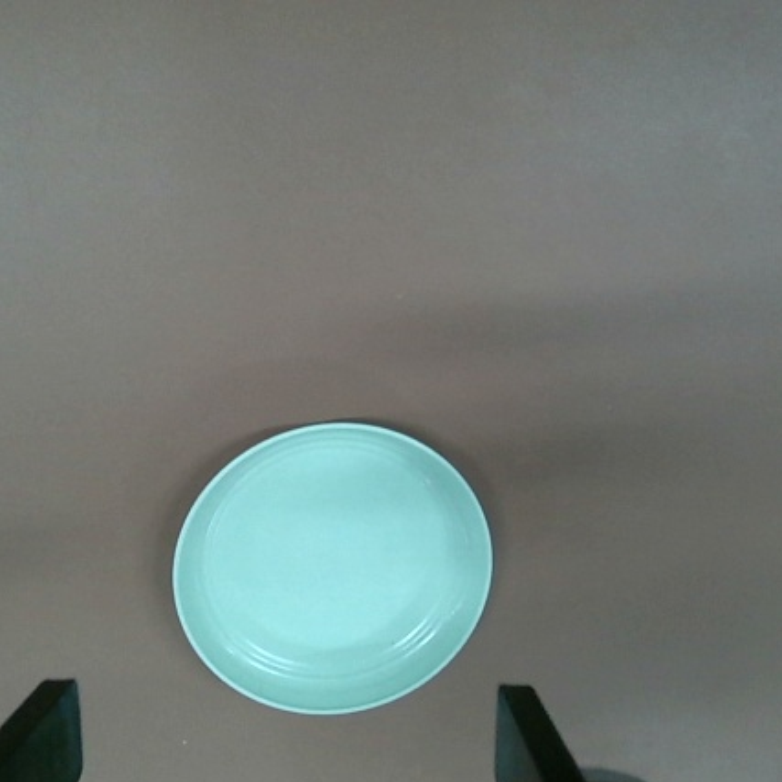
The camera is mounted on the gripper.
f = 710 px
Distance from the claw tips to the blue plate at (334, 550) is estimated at 29.3 centimeters.
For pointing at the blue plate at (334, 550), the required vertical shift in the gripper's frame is down.
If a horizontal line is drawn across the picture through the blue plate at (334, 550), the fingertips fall below it.
